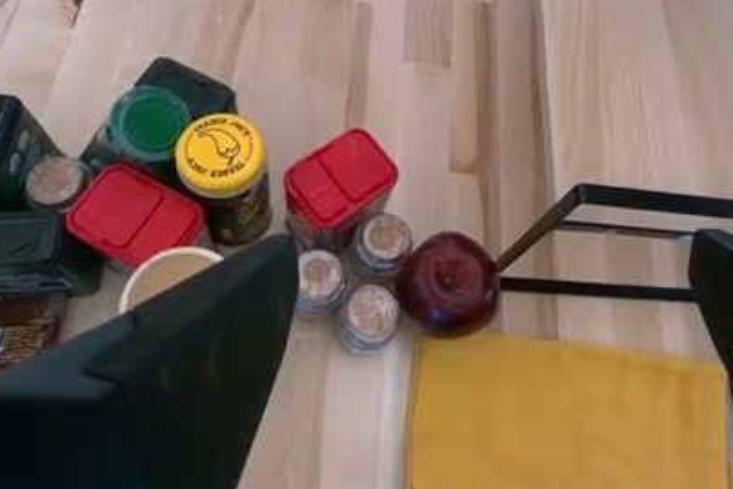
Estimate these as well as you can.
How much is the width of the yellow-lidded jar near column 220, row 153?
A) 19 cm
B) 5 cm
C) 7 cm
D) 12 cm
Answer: B
